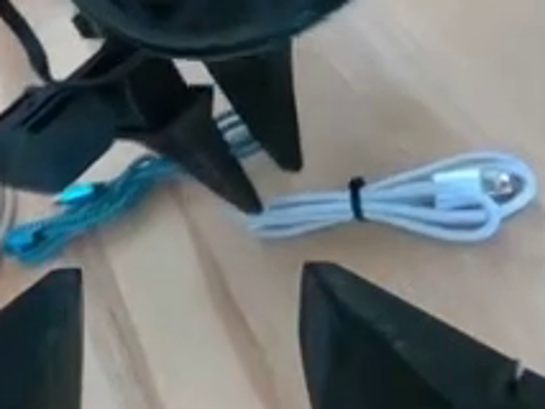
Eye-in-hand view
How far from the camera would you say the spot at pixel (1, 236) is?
The image puts the spot at pixel (1, 236) at a depth of 16.9 inches.
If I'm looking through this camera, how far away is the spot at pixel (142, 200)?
The range from the camera to the spot at pixel (142, 200) is 16.2 inches.
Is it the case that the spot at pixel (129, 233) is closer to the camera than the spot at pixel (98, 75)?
No.
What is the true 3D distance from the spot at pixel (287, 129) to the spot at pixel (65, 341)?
A straight line from the spot at pixel (287, 129) to the spot at pixel (65, 341) would be 10.7 inches long.
